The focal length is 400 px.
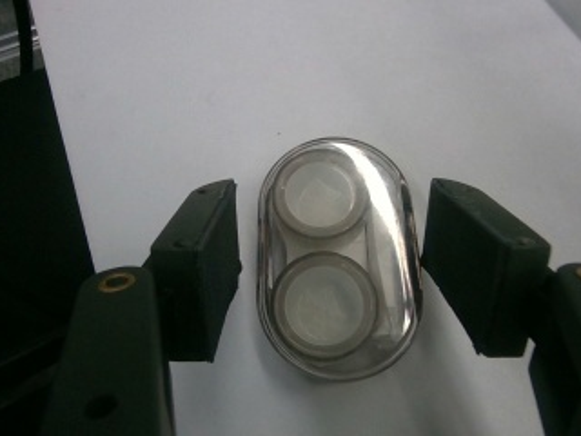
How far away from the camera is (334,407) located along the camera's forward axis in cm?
10.2

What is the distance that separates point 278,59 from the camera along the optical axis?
0.145 m

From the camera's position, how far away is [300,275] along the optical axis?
101 mm

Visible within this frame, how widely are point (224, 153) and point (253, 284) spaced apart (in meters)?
0.045

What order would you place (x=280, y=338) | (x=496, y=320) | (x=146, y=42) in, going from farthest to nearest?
(x=146, y=42)
(x=280, y=338)
(x=496, y=320)

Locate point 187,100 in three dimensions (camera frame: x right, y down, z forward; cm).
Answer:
(-3.6, -4.2, 14.1)

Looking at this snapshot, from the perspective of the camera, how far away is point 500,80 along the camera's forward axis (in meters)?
0.134

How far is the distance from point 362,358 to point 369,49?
4.23 inches

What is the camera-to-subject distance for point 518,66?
0.135 metres

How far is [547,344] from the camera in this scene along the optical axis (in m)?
0.063

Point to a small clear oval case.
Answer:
(338, 273)

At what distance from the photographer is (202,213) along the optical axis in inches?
3.37

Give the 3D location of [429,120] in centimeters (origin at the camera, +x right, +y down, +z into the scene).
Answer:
(4.7, -3.3, 13.0)

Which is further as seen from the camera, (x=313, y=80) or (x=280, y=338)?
(x=313, y=80)

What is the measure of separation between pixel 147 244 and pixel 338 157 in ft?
0.210

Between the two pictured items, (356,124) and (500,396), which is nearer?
(500,396)

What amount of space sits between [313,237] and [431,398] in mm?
52

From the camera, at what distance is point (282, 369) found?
0.350 ft
